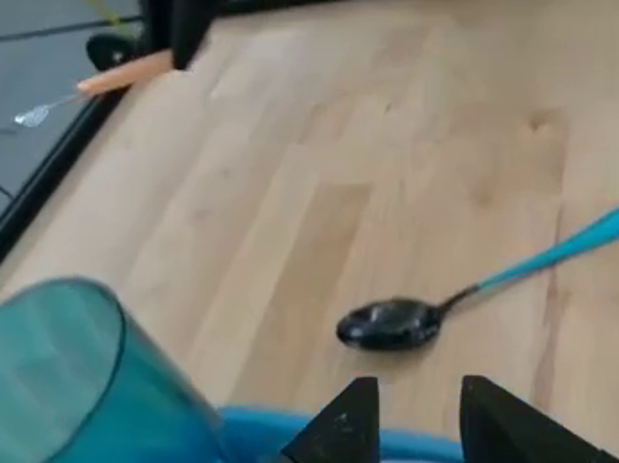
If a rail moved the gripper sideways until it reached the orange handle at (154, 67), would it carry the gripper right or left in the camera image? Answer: left
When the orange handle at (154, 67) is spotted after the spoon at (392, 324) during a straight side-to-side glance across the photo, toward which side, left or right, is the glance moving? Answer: left
